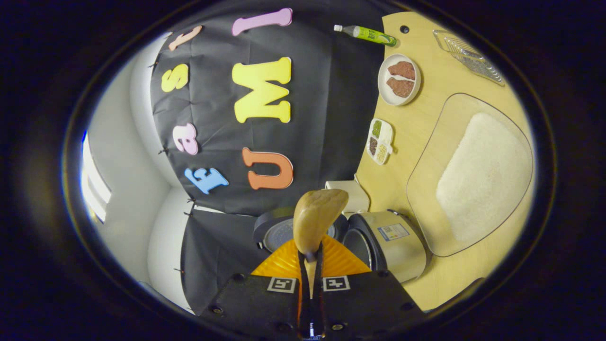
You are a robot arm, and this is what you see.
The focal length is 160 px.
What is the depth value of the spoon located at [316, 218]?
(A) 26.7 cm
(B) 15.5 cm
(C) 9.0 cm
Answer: (C) 9.0 cm
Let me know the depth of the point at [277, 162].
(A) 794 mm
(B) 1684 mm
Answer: (A) 794 mm
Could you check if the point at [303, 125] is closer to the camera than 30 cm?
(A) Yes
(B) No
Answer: (B) No
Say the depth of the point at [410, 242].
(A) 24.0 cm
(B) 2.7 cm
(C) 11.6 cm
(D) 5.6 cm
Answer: (A) 24.0 cm
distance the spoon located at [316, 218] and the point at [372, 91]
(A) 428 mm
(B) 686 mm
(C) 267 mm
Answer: (B) 686 mm
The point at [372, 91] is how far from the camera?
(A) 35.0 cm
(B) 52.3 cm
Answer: (B) 52.3 cm
